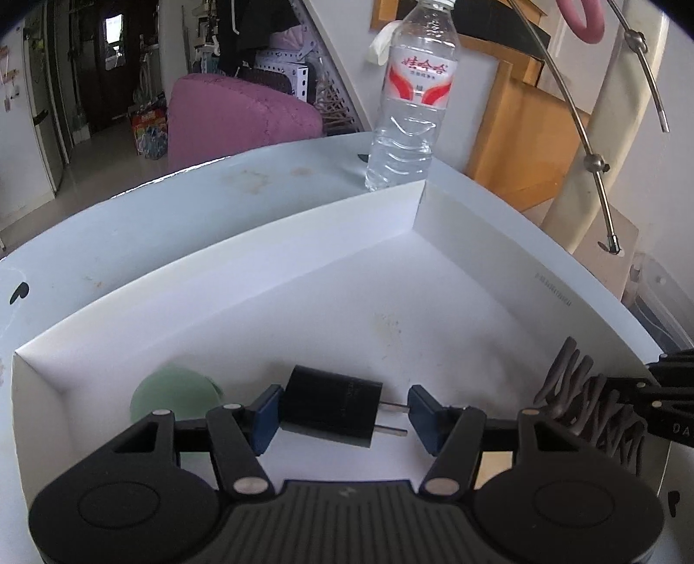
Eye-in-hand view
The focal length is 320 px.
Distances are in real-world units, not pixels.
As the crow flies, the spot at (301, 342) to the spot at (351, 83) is 48.6cm.
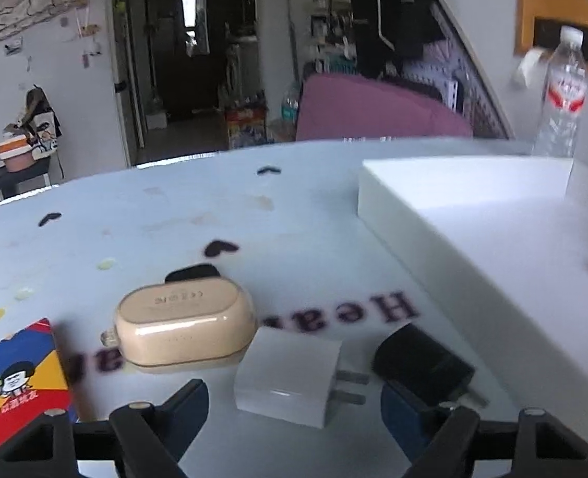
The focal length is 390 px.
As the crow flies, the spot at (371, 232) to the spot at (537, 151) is 31.8cm.
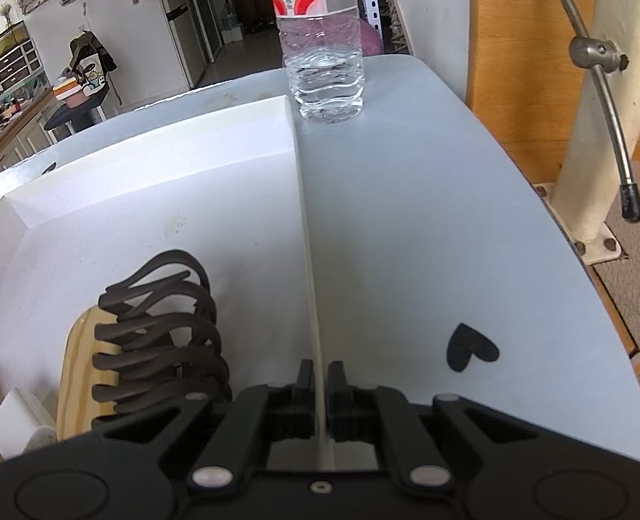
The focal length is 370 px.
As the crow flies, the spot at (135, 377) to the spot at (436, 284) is 14.8cm.
